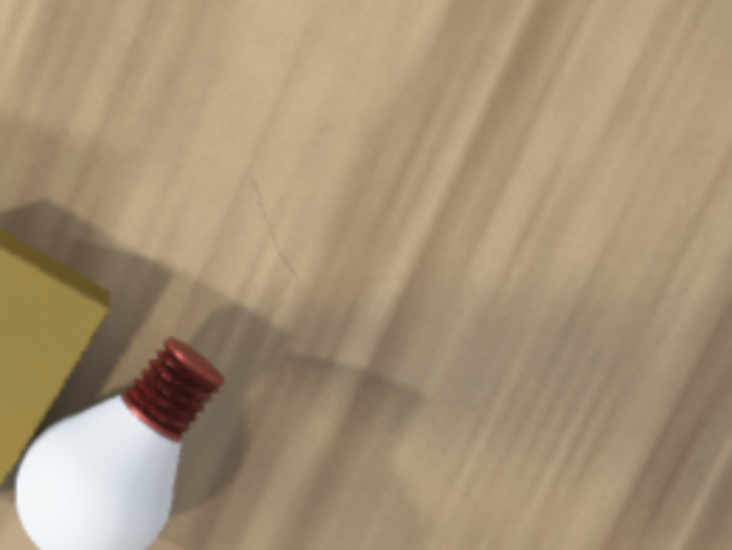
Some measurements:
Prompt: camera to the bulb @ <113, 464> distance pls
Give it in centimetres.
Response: ~16.9 centimetres

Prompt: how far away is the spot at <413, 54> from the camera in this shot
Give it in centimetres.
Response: ~18.9 centimetres

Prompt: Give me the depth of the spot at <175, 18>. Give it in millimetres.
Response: ~179 millimetres

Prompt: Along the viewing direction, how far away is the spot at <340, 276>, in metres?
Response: ~0.193 metres

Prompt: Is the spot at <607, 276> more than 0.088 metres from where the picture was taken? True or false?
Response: true

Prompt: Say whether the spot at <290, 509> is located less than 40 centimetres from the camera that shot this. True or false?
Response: true

